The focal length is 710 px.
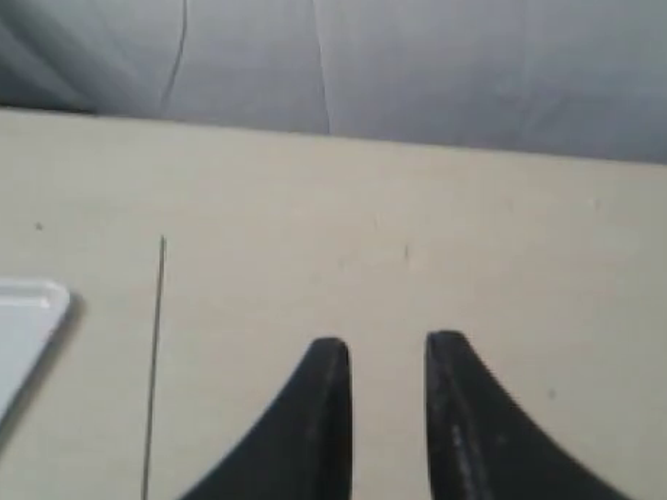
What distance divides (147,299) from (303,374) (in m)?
0.528

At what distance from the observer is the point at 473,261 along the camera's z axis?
62.8 centimetres

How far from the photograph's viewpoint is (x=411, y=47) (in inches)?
33.63

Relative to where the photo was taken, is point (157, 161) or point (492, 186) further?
point (157, 161)

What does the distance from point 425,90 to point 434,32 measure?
8.0 cm

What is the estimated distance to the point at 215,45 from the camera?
3.094ft

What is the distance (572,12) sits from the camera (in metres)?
0.771

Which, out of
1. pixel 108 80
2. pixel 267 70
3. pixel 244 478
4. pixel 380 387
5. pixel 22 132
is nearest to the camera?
pixel 244 478

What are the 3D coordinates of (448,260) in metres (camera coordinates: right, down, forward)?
(0.102, 0.009, 0.632)

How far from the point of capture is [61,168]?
2.566 ft

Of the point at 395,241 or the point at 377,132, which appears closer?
the point at 395,241

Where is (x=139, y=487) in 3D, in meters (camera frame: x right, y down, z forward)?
(-0.119, 0.146, 0.469)

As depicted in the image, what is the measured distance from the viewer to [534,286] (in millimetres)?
599

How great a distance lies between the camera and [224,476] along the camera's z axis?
8.1 cm

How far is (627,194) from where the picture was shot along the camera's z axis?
0.700 metres

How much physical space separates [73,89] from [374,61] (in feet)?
1.565

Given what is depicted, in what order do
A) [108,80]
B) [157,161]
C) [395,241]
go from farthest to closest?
[108,80] > [157,161] > [395,241]

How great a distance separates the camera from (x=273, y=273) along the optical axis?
629 millimetres

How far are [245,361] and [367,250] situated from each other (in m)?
0.160

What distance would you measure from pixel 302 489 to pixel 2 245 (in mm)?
670

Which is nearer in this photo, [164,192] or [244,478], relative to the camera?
[244,478]

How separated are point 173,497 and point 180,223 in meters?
0.292

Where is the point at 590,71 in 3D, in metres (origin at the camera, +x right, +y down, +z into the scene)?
(0.300, -0.208, 0.807)
